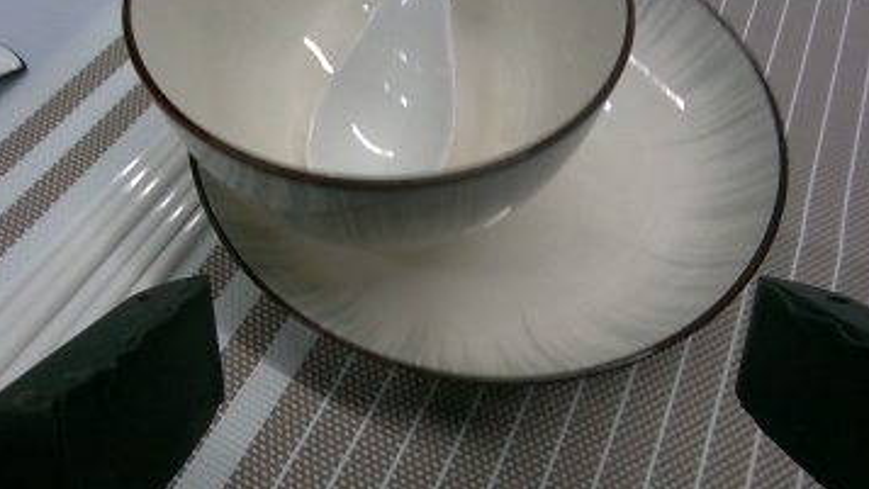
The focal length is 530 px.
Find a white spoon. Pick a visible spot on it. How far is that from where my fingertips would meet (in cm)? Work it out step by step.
Where the fingertips would meet: pixel (471, 292), depth ≈ 11.2 cm
White spoon: pixel (385, 108), depth ≈ 16.0 cm
Forward = object depth - fingertip depth = 16.0 - 11.2 = 4.8 cm
Right of the fingertips ≈ -2.2 cm
Down from the fingertips ≈ -5.3 cm
Distance = sqrt(forward^2 + right^2 + down^2) = sqrt(4.8^2 + (-2.2)^2 + (-5.3)^2) = 7.5 cm
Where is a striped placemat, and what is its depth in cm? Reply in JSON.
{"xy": [363, 456], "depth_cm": 14.4}
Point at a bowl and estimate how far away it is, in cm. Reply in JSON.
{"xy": [239, 37], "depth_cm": 15.4}
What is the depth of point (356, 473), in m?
0.142
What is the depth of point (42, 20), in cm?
21.0
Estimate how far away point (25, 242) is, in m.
0.167
